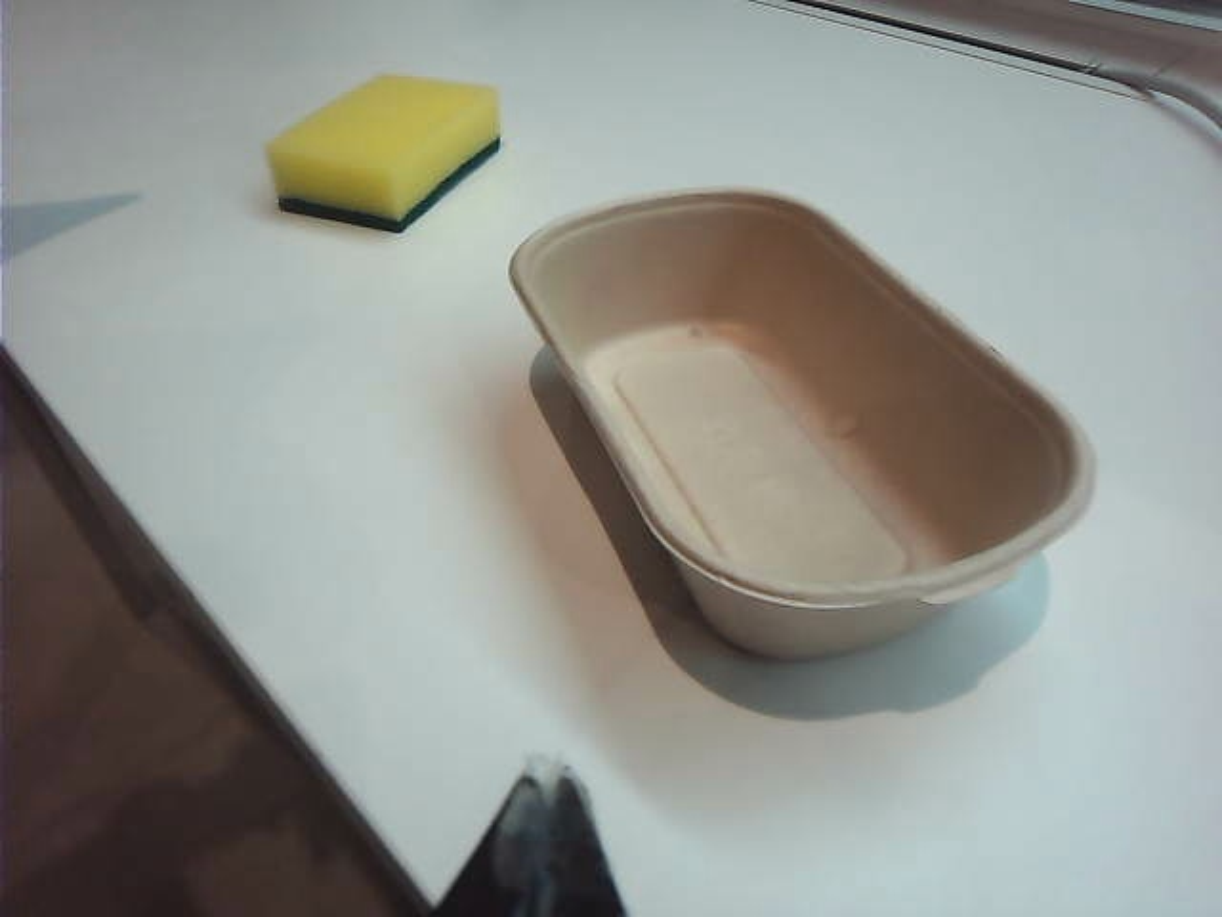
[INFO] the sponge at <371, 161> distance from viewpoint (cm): 38
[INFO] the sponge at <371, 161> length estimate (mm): 119
